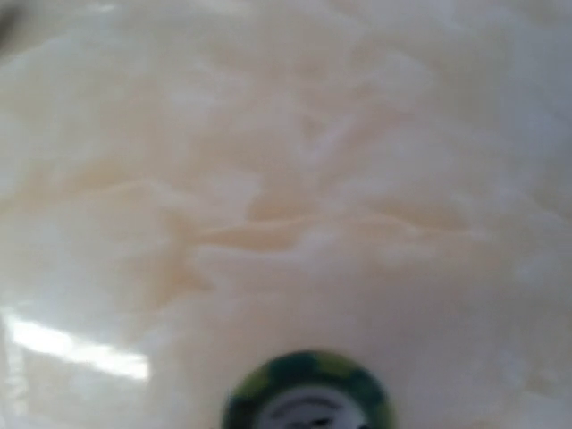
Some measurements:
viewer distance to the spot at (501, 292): 0.10 metres
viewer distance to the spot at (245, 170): 0.10 metres
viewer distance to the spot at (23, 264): 0.10 metres
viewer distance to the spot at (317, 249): 0.10 metres
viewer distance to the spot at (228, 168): 0.10 metres
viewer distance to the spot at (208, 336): 0.10 metres
